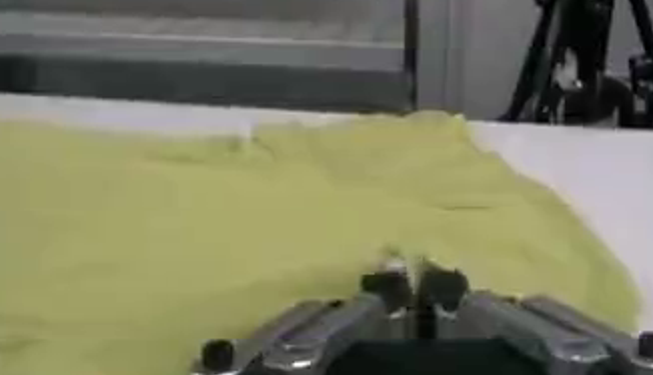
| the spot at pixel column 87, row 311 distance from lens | 30.5 cm |
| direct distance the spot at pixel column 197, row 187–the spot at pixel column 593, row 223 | 23.1 cm |
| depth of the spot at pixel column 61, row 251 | 35.2 cm |
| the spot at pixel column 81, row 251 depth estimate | 35.1 cm |
